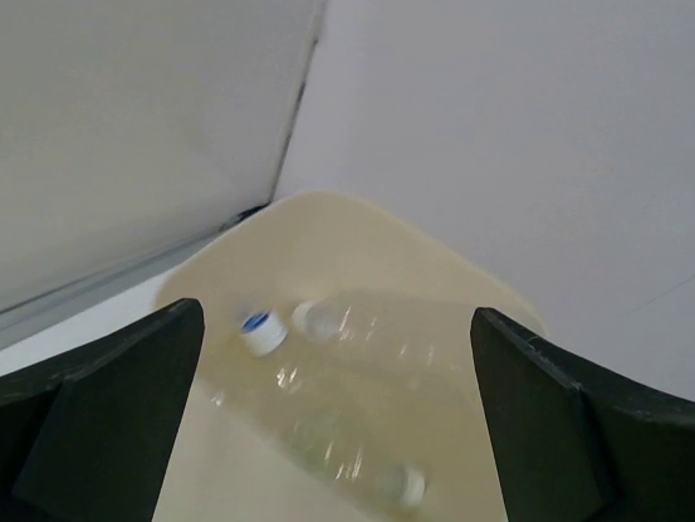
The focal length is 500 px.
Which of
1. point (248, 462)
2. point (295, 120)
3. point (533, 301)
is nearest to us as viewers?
point (248, 462)

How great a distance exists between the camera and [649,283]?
49.9 cm

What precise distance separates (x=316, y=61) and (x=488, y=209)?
293mm

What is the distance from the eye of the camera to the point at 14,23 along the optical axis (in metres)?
0.357

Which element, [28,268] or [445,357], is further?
[28,268]

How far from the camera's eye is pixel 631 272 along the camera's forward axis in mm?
505

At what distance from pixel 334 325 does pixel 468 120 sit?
28.8 centimetres

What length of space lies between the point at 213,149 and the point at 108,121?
0.508 feet

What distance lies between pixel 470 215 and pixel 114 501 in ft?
1.763

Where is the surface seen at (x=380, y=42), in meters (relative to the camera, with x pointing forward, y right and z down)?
(0.576, 0.038, -0.256)

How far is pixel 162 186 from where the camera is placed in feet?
1.921

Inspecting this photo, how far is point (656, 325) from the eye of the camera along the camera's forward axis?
509 mm

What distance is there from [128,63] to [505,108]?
0.374m

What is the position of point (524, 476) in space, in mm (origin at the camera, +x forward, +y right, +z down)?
(103, 37, 45)

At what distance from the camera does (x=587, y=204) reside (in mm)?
505

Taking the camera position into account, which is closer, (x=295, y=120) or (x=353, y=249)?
(x=353, y=249)

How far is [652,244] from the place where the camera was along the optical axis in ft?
1.583

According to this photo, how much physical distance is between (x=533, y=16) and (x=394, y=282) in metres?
0.301

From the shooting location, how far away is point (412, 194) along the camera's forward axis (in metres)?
0.627

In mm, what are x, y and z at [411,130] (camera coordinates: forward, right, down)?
(595, 77, -158)

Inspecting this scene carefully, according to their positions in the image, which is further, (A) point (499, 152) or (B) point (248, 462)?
(A) point (499, 152)

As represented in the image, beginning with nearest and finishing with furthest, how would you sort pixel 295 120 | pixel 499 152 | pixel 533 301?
pixel 499 152 < pixel 533 301 < pixel 295 120

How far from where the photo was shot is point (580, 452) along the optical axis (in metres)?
0.078
